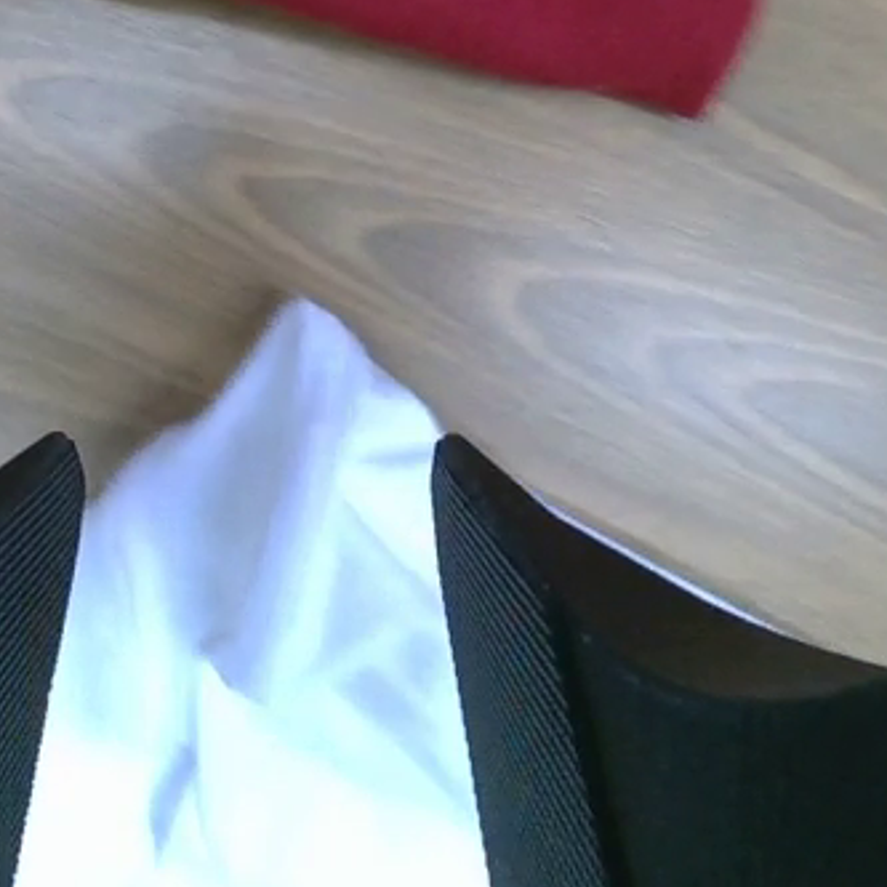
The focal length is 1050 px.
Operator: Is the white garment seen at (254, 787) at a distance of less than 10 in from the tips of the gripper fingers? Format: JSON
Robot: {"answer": true}
